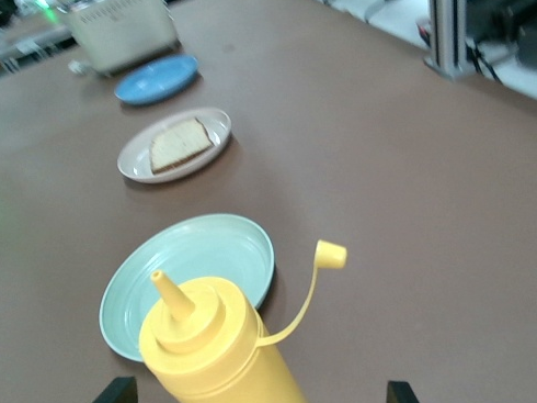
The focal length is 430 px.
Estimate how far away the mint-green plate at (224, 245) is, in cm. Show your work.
True span ≈ 19.7 cm
Edge pixels: (100, 319), (270, 240)
Span in the image = √((270 - 100)² + (319 - 240)²) = 187 px
Distance = focal length × true span / span in the image = 430 × 19.7 / 187 = 45.3 cm
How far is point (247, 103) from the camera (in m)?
0.79
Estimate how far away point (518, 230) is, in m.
0.41
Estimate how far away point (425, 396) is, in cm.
32.3
